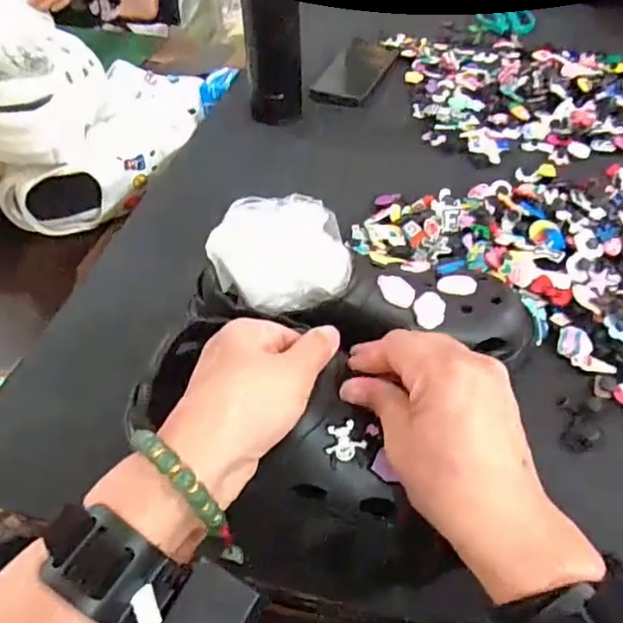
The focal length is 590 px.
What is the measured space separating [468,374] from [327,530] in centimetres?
11.6

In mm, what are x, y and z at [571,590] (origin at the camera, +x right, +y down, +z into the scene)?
(105, 112, 237)

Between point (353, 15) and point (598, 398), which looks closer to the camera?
point (598, 398)

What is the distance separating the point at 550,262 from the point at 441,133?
25.0 centimetres

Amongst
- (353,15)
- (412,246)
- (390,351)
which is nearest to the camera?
(390,351)

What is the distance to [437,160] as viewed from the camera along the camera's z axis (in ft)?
2.166

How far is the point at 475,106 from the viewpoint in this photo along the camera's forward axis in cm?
71.9

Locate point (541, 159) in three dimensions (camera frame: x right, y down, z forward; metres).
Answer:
(0.251, -0.166, 0.642)

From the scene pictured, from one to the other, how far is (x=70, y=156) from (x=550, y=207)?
520 mm

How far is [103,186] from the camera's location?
0.692 m

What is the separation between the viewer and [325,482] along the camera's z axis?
0.318m

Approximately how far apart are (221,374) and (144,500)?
0.226 ft

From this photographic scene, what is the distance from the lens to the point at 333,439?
32.2 centimetres

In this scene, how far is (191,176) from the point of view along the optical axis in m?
0.653

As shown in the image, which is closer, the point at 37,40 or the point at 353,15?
the point at 37,40

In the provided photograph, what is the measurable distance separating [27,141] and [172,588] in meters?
0.564

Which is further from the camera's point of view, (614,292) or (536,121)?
(536,121)

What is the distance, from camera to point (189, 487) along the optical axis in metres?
0.258

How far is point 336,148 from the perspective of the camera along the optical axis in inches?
27.42

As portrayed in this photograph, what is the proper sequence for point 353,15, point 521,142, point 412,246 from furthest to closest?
point 353,15 → point 521,142 → point 412,246

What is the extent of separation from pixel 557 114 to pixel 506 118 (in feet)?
0.186

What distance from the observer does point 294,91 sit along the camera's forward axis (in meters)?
0.712

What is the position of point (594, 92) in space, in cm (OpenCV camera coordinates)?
(33.0, -25.5, 68.7)
